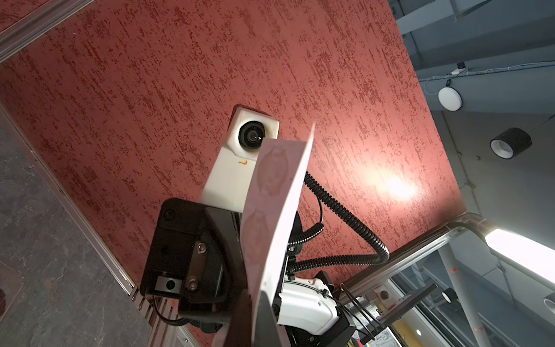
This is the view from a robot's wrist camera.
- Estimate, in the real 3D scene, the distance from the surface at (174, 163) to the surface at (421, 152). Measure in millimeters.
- About 714 millimeters
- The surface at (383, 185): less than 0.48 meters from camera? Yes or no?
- No
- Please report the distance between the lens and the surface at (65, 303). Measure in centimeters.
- About 46.6 centimeters
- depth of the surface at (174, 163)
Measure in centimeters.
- About 68.8 centimeters
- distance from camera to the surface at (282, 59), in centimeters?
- About 67.6 centimeters
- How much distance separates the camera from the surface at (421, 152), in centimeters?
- About 81.1 centimeters
